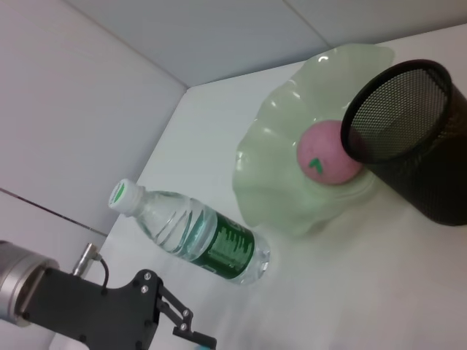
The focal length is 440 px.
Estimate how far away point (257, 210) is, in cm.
45.9
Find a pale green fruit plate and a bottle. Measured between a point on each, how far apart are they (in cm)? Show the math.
Pale green fruit plate: at (278, 197), depth ≈ 48.5 cm
Bottle: at (182, 225), depth ≈ 42.0 cm
Difference in the image plane ≈ 10.0 cm
Depth difference = 48.5 − 42.0 = 6.5 cm
Total distance = √(difference in the image plane² + depth difference²) = √(10.0² + 6.5²) = 11.9 cm
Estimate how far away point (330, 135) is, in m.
0.416
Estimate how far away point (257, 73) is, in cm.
71.5
